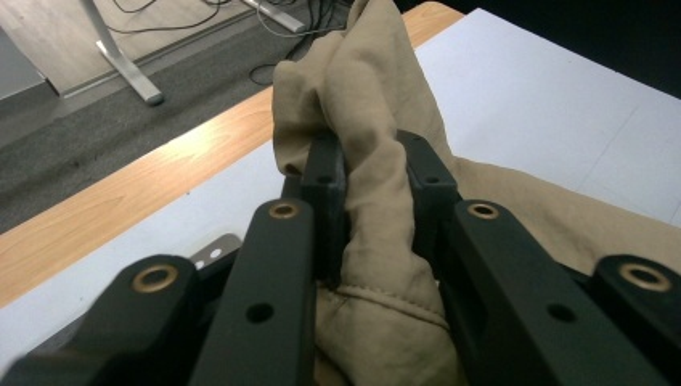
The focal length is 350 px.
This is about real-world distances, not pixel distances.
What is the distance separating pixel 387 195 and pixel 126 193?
0.399 metres

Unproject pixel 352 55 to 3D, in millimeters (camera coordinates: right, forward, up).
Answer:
(4, 114, 45)

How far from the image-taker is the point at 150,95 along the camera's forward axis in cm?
138.8

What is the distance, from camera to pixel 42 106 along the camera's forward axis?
137.1 cm

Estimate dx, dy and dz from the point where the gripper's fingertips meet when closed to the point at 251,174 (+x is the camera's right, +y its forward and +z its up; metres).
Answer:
(-0.105, 0.286, 0.017)

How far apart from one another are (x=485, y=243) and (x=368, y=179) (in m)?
0.036

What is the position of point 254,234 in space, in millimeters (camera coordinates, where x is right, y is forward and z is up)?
(-18, 72, -8)

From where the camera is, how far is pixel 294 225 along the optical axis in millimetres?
75

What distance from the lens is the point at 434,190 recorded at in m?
0.088

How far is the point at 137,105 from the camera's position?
1.407 metres

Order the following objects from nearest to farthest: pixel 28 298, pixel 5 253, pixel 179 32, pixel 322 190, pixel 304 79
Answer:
pixel 322 190 → pixel 304 79 → pixel 28 298 → pixel 5 253 → pixel 179 32

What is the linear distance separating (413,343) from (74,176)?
145.5 centimetres

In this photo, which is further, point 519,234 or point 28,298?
point 28,298

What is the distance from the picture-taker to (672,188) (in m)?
0.409

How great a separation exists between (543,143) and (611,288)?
0.445m

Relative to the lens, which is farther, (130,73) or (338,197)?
(130,73)

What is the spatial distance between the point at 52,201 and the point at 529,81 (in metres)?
1.378

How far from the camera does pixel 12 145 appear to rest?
1251 mm

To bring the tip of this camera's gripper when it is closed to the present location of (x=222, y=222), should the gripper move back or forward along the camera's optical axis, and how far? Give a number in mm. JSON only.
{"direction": "forward", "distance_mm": 247}

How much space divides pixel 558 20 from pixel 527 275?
29.88 inches

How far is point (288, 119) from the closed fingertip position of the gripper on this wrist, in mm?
38

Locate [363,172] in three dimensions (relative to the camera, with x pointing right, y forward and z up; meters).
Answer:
(0.006, 0.096, 0.006)

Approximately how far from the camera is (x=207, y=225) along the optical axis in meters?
0.352

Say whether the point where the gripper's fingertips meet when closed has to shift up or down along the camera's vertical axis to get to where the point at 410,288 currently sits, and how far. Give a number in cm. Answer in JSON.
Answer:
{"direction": "down", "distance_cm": 2.7}

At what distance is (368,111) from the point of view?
10.2 centimetres

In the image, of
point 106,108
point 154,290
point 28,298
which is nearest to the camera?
point 154,290

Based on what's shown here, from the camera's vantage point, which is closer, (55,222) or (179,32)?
(55,222)
